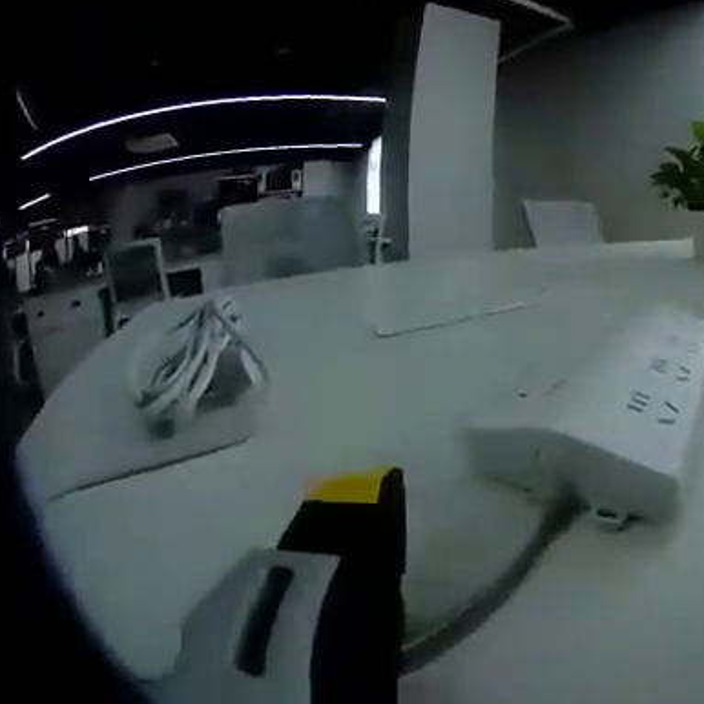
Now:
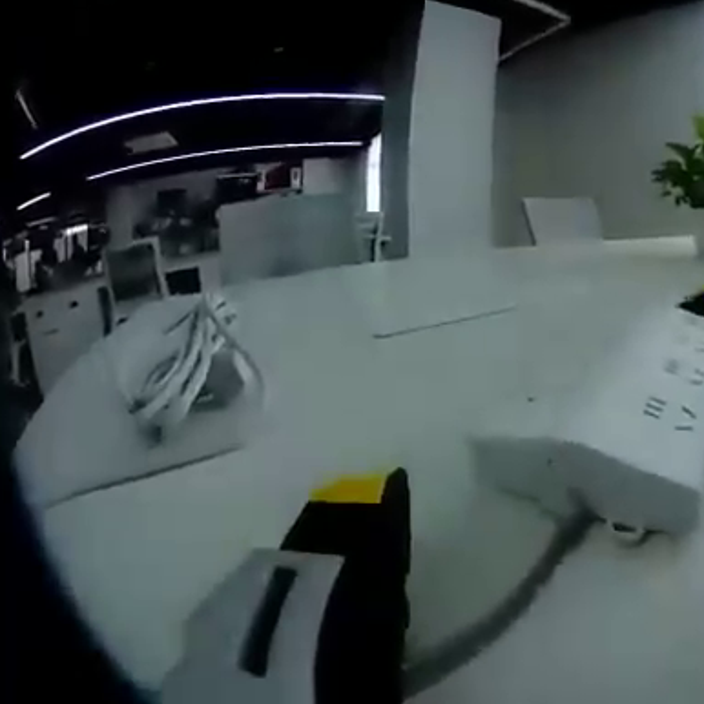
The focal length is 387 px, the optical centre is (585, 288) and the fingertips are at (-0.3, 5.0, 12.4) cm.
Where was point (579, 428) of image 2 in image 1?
[567, 422]
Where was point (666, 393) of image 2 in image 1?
[651, 388]
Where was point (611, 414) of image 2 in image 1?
[598, 409]
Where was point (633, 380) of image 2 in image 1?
[621, 376]
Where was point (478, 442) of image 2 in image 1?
[471, 435]
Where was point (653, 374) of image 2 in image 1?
[640, 371]
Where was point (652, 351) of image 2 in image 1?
[640, 349]
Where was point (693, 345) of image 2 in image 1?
[682, 345]
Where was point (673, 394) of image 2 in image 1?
[658, 390]
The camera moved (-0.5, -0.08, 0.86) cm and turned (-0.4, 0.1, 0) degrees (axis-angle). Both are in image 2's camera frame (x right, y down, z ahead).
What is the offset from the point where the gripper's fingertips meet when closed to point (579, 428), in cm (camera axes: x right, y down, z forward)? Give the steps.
Match in image 1: (567, 422)
Lens distortion: small
Without the rotation = (567, 422) rotated by (0.4, -0.1, 0) degrees = (566, 419)
Parallax in x = 566 − 579 = -13 px
Pixels from centre = 566 − 585 = -19 px
Depth = (focal length × move right − pixels from centre × move ahead) / parallax = (387 × (-0.5) − (-19) × 0.86) / (-13) = (-193.5 − (-16.34)) / (-13) = -177.16 / (-13) = 13.6 cm
Right of the camera ≈ -0.2 cm
Down from the camera ≈ 5.2 cm
From the fingertips = (right, down, depth) − fingertips = (-0.2, 5.2, 13.6) − (-0.3, 5.0, 12.4) = (0.1, 0.2, 1.2) cm
Between the fingers? maybe
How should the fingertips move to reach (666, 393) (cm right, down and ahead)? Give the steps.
Match in image 1: (651, 388)
Lens distortion: small
Without the rotation = (651, 388) rotated by (0.4, -0.1, 0) degrees = (650, 385)
Parallax in x = 650 − 666 = -16 px
Pixels from centre = 650 − 585 = 65 px
Depth = (focal length × move right − pixels from centre × move ahead) / parallax = (387 × (-0.5) − 65 × 0.86) / (-16) = (-193.5 − 55.9) / (-16) = -249.4 / (-16) = 15.6 cm
Right of the camera ≈ 3.4 cm
Down from the camera ≈ 4.4 cm
From the fingertips = (right, down, depth) − fingertips = (3.4, 4.4, 15.6) − (-0.3, 5.0, 12.4) = (3.7, -0.6, 3.2) cm
Between the fingers? no
